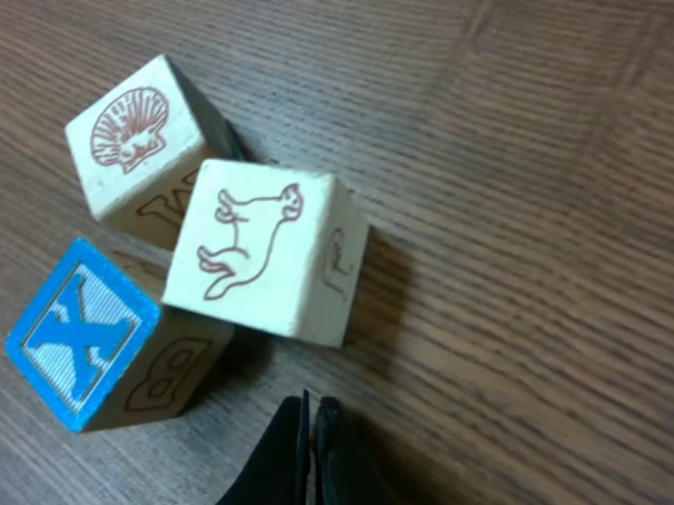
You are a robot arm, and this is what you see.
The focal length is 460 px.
[request] How far into the scene is the blue-faced cube located at x=114, y=355, counting from the camera, in cm? Just the number.
[reply] 8.6
[request] Measure the width of the shell drawing located at x=127, y=139 from the image. In cm, please. Just the number.
[reply] 2.1
[request] Measure how far the blue-faced cube located at x=114, y=355 and the shell drawing located at x=127, y=139 are from each other. In cm, please. Just the number.
[reply] 4.7
[request] What's the camera depth reading for the horse cube located at x=264, y=272, in cm? Just the number.
[reply] 8.2
